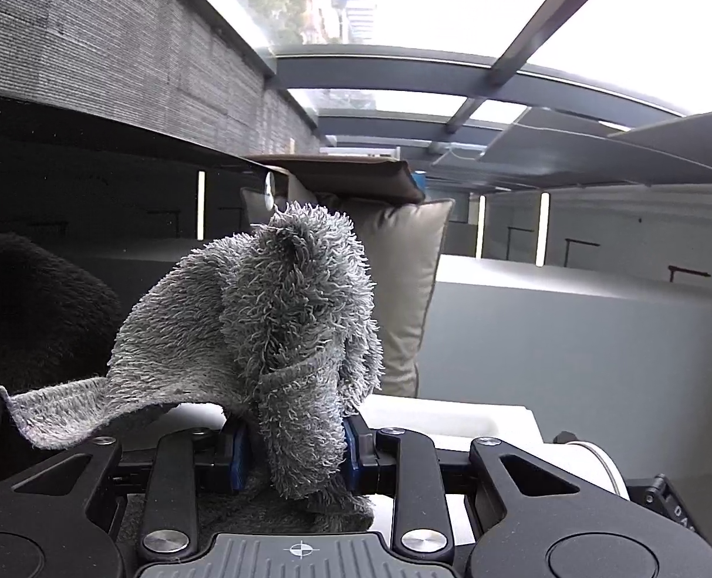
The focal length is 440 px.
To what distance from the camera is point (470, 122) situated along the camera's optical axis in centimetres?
347.1

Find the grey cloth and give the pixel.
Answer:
(271,332)

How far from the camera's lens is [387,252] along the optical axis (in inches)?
52.23

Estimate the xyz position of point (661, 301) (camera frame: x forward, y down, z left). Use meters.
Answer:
(1.754, 0.039, -1.490)

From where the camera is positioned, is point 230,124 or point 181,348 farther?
point 230,124

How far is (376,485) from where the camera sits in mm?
95

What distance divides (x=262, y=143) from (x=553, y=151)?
2.065 meters

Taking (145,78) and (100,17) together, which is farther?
(145,78)

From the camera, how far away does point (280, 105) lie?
2.408m

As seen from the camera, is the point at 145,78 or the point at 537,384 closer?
the point at 145,78

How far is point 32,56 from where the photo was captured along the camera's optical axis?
0.512 m

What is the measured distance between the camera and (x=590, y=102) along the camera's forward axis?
200.8 centimetres

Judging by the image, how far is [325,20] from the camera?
1574 millimetres

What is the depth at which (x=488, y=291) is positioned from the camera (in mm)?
1701

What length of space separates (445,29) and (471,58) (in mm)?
360

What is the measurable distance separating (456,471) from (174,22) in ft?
4.394

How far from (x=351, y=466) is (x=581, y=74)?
98.16 inches

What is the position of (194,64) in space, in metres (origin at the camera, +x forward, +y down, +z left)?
(1.208, -0.728, 0.490)
